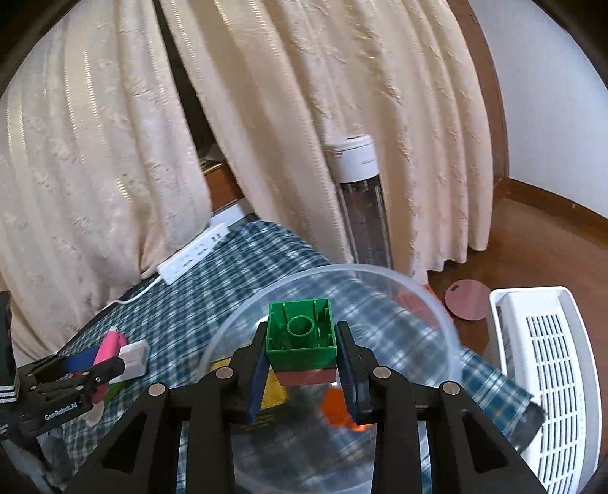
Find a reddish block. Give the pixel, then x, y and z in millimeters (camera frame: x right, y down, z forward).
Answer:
(306, 377), at (0, 56, 110)

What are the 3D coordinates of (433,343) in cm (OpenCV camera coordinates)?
(11.1, 6.6, 17.4)

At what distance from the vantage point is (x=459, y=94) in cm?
64.4

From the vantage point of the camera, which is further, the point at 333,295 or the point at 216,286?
the point at 216,286

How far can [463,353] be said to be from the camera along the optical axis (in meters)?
0.154

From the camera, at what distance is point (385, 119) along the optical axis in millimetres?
587

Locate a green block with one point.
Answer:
(302, 334)

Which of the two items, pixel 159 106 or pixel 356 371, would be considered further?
pixel 159 106

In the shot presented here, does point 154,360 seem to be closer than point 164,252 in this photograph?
Yes

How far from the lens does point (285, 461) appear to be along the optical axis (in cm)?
13.4

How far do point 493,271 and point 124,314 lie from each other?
1596 millimetres

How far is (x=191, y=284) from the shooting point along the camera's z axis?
0.413 m

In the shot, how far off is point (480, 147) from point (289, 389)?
4.021ft

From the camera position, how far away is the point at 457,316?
92.6 cm

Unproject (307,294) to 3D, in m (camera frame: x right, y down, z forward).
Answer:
(0.002, 0.031, 0.265)

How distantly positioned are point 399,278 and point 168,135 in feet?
1.512

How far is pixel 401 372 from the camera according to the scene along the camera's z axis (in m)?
0.166

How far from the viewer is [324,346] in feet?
0.340

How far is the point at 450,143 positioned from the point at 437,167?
14.1cm
